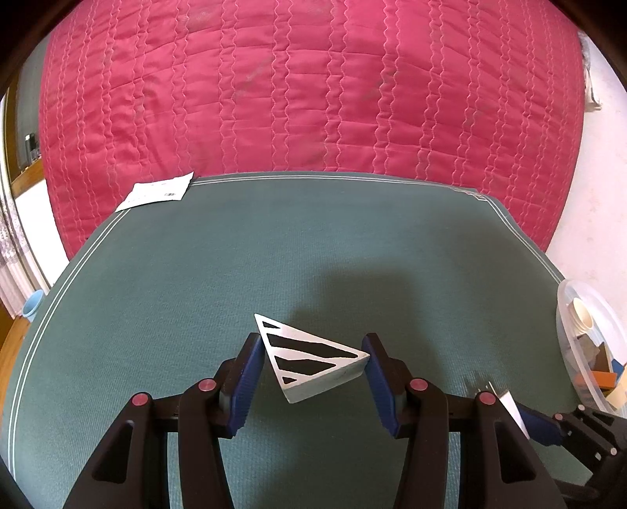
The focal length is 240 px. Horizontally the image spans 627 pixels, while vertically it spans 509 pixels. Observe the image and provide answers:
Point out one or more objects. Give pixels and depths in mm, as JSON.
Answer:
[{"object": "green mat", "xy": [274, 253], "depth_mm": 241}, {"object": "white paper slip", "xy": [156, 192], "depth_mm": 352}, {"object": "red quilt", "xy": [313, 85], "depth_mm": 339}]

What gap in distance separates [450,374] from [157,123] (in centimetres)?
59.4

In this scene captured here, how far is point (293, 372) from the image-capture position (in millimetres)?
94

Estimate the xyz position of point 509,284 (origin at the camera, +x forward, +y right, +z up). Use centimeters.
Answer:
(22.3, 23.4, -1.1)

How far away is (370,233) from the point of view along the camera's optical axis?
10.86 inches

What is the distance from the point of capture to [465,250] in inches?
10.46

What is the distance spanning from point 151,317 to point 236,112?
0.384 metres

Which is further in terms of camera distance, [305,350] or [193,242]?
[193,242]

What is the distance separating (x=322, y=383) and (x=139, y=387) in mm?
135

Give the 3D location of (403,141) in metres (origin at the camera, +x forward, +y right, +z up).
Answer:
(0.411, 0.178, 0.268)

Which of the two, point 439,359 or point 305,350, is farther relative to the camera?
point 439,359

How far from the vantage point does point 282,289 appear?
8.06 inches

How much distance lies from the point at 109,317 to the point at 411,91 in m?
0.574

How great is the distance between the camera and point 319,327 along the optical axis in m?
0.178

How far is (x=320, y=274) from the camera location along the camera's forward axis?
0.722 ft

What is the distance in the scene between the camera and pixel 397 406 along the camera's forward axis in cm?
6.8

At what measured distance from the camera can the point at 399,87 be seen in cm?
33.6

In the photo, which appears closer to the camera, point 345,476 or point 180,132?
point 345,476
